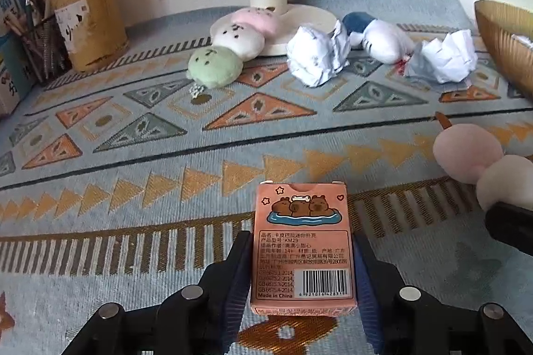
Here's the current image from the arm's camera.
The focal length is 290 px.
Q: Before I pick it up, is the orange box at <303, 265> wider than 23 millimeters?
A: Yes.
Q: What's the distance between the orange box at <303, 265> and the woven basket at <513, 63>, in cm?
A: My estimate is 26.4 centimeters.
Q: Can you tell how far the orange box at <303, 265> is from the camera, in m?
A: It's roughly 0.104 meters from the lens.
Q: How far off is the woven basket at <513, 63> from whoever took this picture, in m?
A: The camera is 0.205 meters from the woven basket at <513, 63>.
